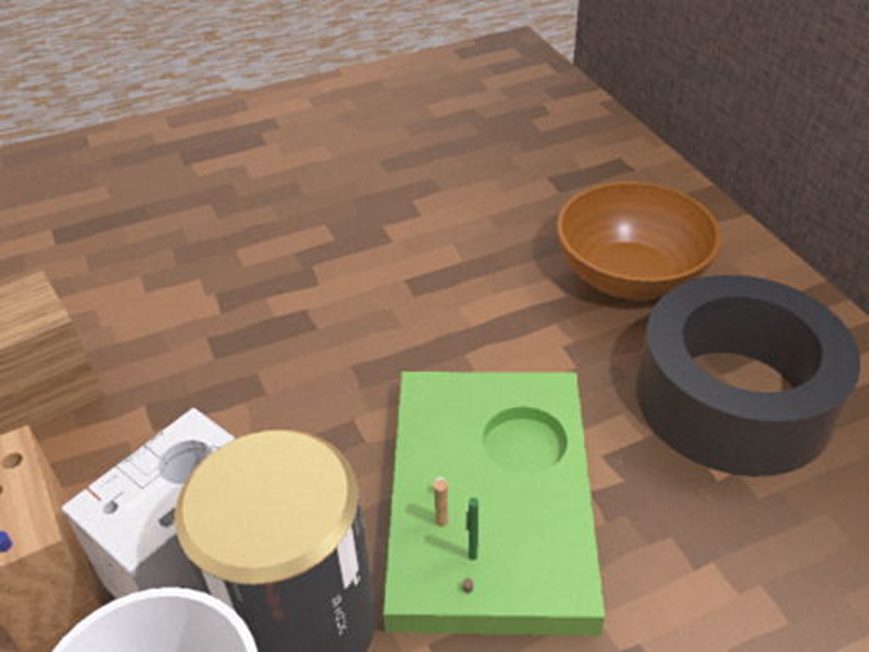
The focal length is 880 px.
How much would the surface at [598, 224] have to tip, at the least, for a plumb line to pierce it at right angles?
Approx. 50 deg.
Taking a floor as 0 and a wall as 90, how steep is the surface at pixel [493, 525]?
Approx. 0 deg.
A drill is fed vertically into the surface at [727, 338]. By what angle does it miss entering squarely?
Approx. 90 deg.
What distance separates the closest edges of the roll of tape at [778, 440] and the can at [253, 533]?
Approx. 0.189 metres.
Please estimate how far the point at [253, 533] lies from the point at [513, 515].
Approx. 0.158 metres.
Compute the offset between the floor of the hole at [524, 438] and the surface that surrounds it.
Approx. 0.011 metres.
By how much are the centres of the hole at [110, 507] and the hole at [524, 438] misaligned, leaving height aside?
Approx. 0.211 metres.
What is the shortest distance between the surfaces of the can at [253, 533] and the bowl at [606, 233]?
Approx. 0.239 metres.
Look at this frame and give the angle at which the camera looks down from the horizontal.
Approx. 44 deg.
